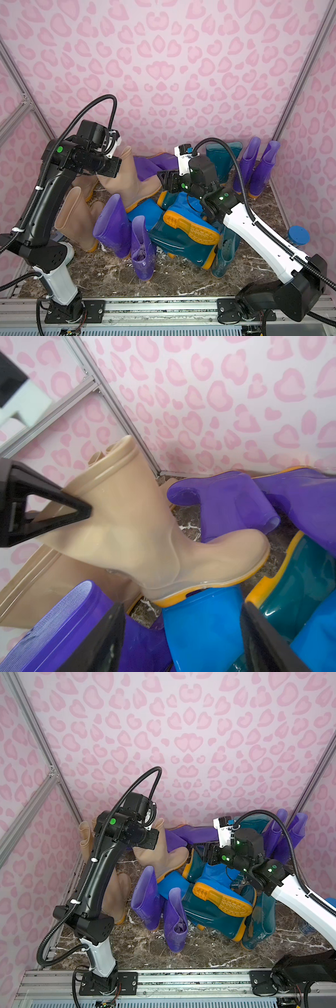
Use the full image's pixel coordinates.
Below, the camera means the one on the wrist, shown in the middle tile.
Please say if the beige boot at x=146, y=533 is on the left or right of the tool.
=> Left
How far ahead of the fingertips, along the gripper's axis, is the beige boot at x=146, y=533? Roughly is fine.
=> 147mm
